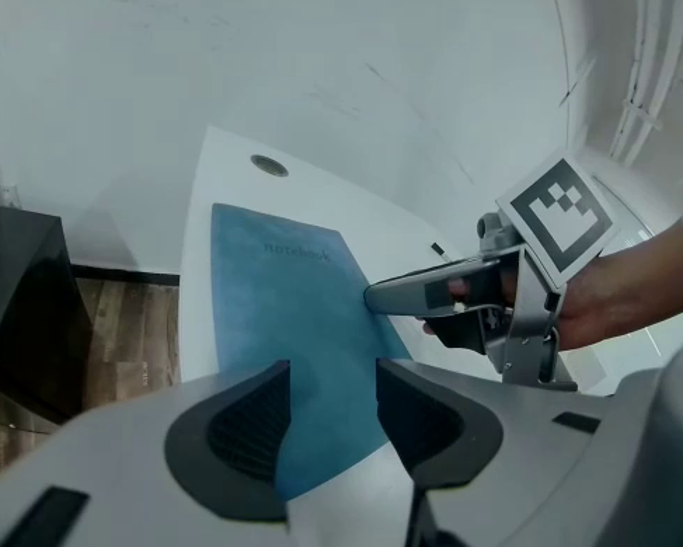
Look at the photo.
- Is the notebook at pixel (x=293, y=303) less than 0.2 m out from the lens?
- Yes.
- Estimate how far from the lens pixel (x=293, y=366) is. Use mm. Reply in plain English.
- From the lens, pixel (x=293, y=366) is about 122 mm away.
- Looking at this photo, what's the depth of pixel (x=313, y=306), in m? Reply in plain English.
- The range from the camera to pixel (x=313, y=306) is 0.158 m.
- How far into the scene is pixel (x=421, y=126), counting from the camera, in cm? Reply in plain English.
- Seen from the camera, pixel (x=421, y=126) lies at a depth of 69.4 cm.
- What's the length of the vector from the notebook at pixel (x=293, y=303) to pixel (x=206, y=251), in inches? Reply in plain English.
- Pixel (x=206, y=251) lies at a distance from the notebook at pixel (x=293, y=303) of about 3.0 in.
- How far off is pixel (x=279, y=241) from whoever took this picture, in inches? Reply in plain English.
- Pixel (x=279, y=241) appears at a camera distance of 7.2 in.
